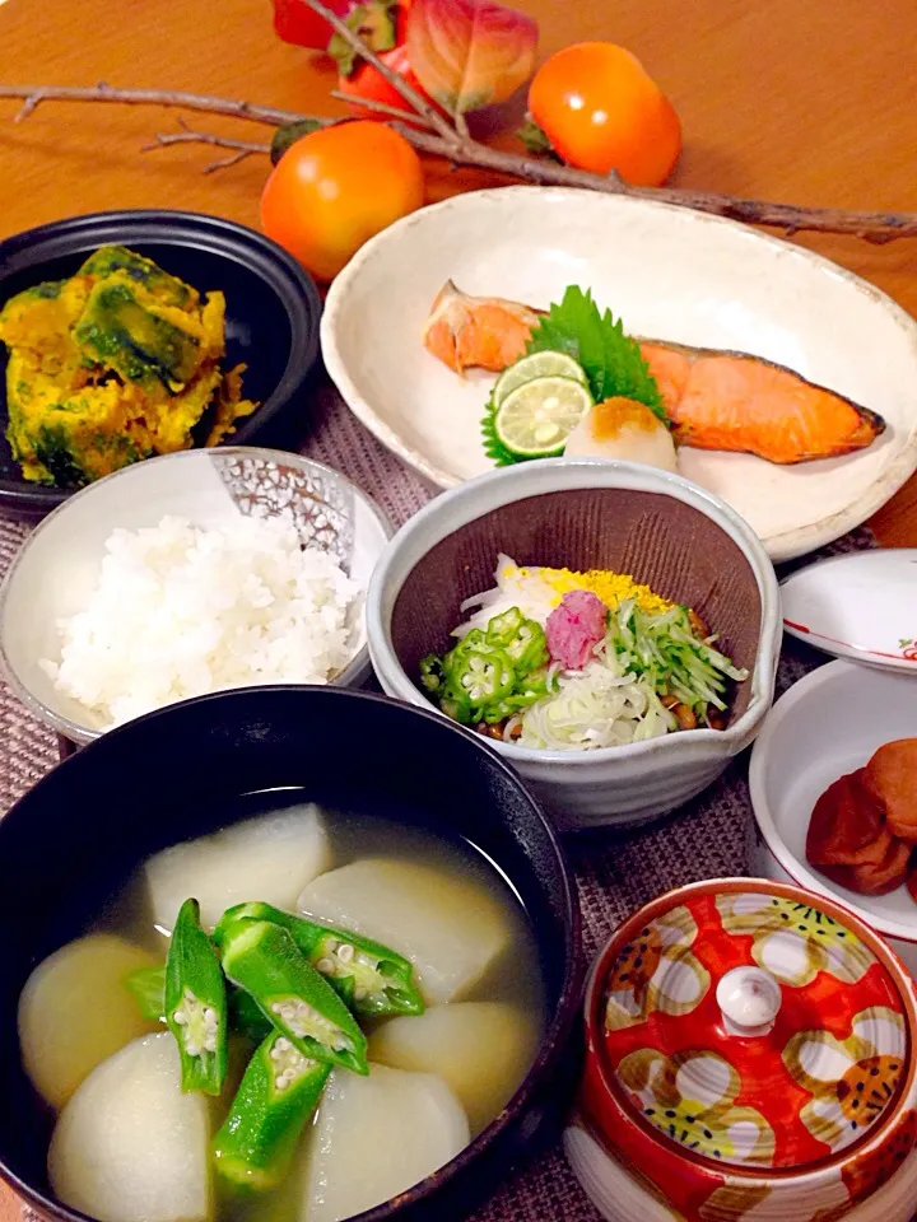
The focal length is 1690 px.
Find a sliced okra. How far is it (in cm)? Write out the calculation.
Location: (344, 962)
Opposite edges: (240, 904), (423, 1006)
Apparent size = √((423 - 240)² + (1006 - 904)²) = 210 px
Actual size ≈ 5.1 cm
Distance from the camera = focal length × actual size / apparent size = 1690 × 5.1 / 210 = 41.0 cm
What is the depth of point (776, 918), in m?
0.431
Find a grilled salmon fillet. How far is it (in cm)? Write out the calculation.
Location: (684, 387)
Opposite edges: (432, 318), (875, 437)
Apparent size = √((875 - 432)² + (437 - 318)²) = 459 px
Actual size ≈ 15.9 cm
Distance from the camera = focal length × actual size / apparent size = 1690 × 15.9 / 459 = 58.5 cm
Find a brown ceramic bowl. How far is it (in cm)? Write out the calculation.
Location: (589, 539)
Opposite edges: (409, 523), (768, 699)
Apparent size = √((768 - 409)² + (699 - 523)²) = 400 px
Actual size ≈ 11.7 cm
Distance from the camera = focal length × actual size / apparent size = 1690 × 11.7 / 400 = 49.4 cm
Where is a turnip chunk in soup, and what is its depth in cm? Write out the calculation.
Location: (415, 919)
Opposite edges: (316, 878), (499, 952)
Apparent size = √((499 - 316)² + (952 - 878)²) = 197 px
Actual size ≈ 5.0 cm
Distance from the camera = focal length × actual size / apparent size = 1690 × 5.0 / 197 = 42.9 cm
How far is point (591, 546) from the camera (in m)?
0.520
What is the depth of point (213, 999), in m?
0.401
